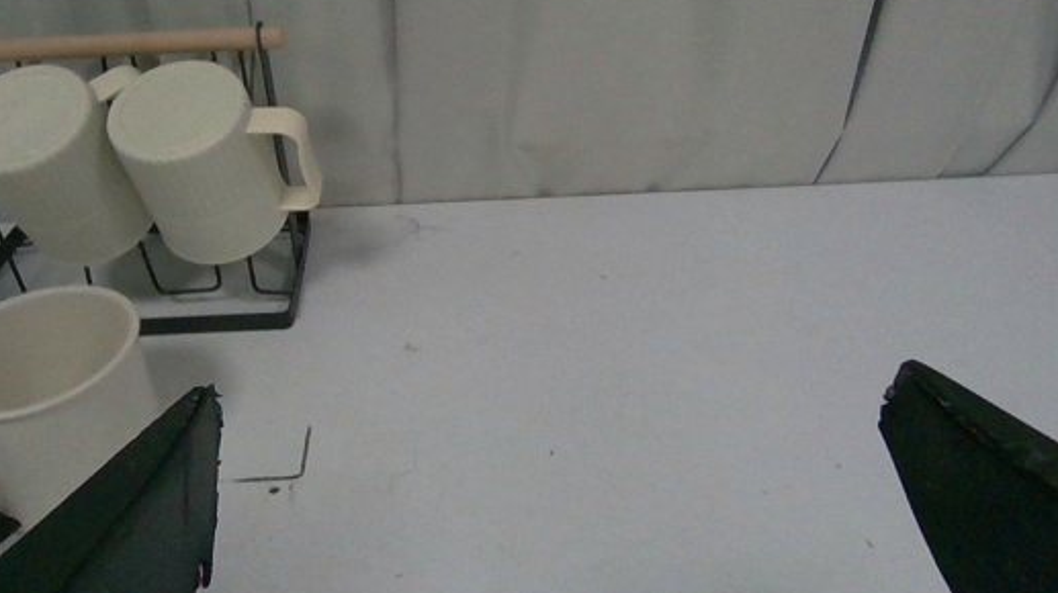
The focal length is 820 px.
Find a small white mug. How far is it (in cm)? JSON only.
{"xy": [31, 142], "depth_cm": 42.0}
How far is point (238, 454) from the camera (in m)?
0.436
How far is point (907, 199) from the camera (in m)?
0.653
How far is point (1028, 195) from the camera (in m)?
0.656
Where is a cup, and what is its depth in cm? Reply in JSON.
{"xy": [50, 418], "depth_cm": 34.4}
